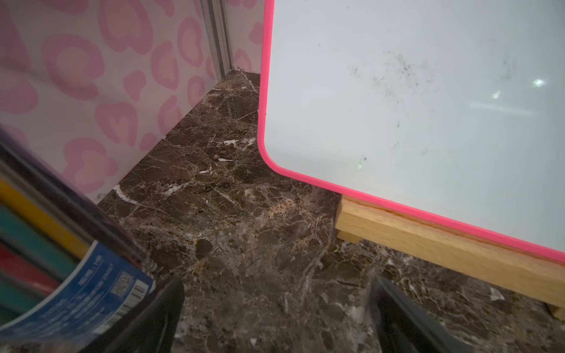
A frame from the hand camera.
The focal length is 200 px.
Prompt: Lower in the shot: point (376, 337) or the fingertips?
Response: Point (376, 337) is lower in the shot.

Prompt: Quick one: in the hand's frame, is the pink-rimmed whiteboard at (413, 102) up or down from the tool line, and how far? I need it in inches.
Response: Go 2.9 inches up.

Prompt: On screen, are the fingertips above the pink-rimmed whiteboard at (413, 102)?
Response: No.

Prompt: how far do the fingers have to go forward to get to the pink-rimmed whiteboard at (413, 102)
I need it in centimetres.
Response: 5.4 centimetres more.

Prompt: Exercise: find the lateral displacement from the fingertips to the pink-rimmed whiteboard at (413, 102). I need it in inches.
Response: Around 3.0 inches right.

